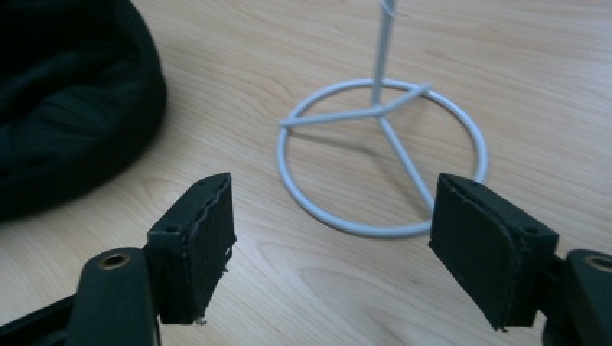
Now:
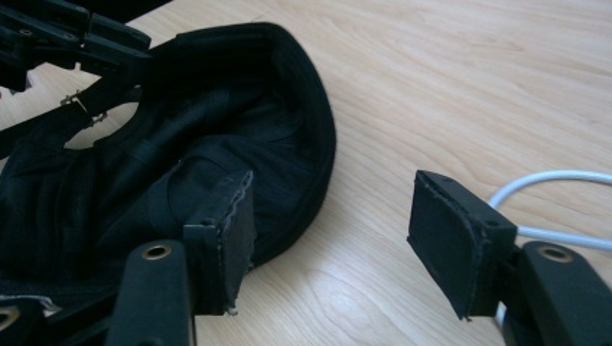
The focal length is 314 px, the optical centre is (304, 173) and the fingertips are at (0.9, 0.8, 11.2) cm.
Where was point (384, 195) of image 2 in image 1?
[218, 118]
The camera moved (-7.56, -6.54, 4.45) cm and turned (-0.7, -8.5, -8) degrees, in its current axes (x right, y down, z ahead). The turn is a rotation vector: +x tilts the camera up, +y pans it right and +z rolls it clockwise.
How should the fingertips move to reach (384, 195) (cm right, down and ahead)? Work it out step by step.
In image 1: (218, 118)
Lens distortion: small
With the camera's turn undone = (218, 118) rotated by (0.7, 8.5, 8) degrees = (275, 108)
Parallax in x = 275 - 384 = -109 px
Pixels from centre = 275 - 304 = -29 px
Depth = (focal length * move right - pixels from centre * move ahead) / parallax = (314 * (-7.56) - (-29) * 4.45) / (-109) = (-2373.84 - (-129.05)) / (-109) = -2244.79 / (-109) = 20.6 cm
Right of the camera = (x - centre x) * depth / focal length = (384 - 304) * 20.6 / 314 = 5.2 cm
Down from the camera = (y - centre y) * depth / focal length = (195 - 173) * 20.6 / 314 = 1.4 cm
Offset = (right, down, depth) - fingertips = (5.2, 1.4, 20.6) - (0.9, 0.8, 11.2) = (4.3, 0.6, 9.4) cm
Would the fingertips close on that exact spot? no
